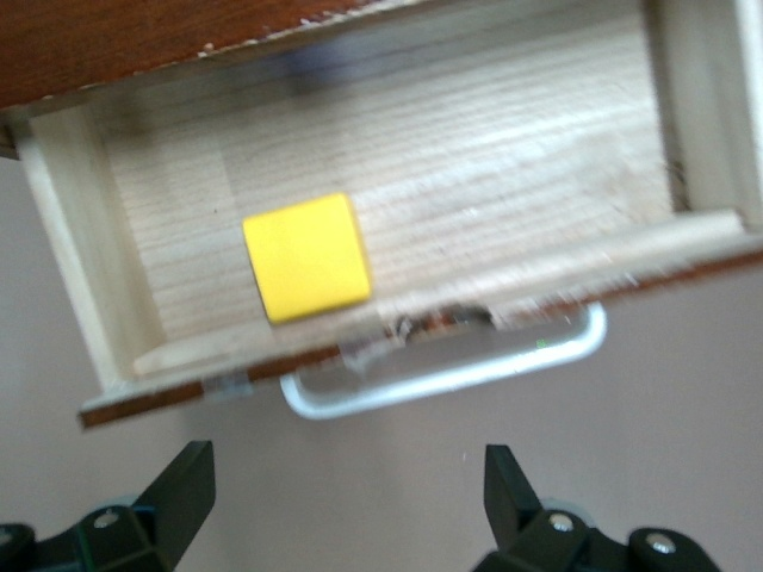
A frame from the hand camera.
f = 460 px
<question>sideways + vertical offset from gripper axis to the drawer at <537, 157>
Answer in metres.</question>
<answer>right: 0.094 m, up: 0.119 m</answer>
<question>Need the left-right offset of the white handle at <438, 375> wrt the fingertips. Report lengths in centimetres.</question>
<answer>right: 3.9 cm</answer>
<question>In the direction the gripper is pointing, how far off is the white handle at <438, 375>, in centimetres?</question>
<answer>about 7.4 cm</answer>
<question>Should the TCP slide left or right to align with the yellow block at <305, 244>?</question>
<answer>left</answer>
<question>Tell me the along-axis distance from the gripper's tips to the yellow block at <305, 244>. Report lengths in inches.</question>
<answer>about 2.0 in</answer>
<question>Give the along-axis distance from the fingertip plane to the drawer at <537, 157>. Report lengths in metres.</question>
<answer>about 0.099 m</answer>
